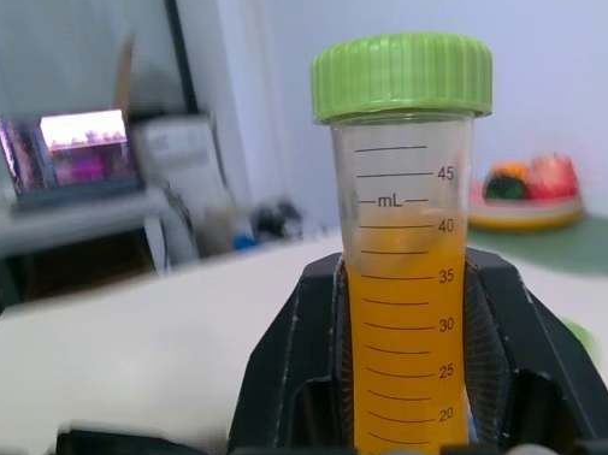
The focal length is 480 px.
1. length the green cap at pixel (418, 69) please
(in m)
0.030
